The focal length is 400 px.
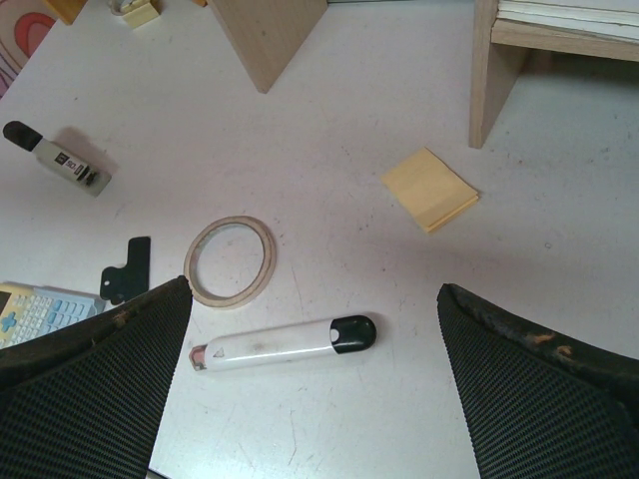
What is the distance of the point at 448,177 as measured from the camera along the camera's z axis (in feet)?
1.116

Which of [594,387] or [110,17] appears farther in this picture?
[110,17]

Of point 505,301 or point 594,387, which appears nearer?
point 594,387

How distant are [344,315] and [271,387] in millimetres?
83

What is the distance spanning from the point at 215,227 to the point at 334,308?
0.153m

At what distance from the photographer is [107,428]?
92 millimetres

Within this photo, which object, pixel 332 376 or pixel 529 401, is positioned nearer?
pixel 529 401

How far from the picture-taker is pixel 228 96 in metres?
0.482

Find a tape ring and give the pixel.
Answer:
[230,261]

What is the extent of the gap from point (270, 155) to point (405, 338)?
0.778ft

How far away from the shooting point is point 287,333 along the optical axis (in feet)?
1.048

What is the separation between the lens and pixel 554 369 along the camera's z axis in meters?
0.077

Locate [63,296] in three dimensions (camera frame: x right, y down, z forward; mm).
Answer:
(-265, 55, 407)

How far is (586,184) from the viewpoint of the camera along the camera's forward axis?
30.9 centimetres

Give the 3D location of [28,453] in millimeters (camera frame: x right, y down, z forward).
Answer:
(-51, 37, 69)

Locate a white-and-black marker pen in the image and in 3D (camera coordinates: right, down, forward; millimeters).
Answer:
(285,344), at (-27, 81, 315)

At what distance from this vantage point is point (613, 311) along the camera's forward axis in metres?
0.269

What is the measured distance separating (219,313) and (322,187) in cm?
15.4

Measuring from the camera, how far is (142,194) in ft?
1.501
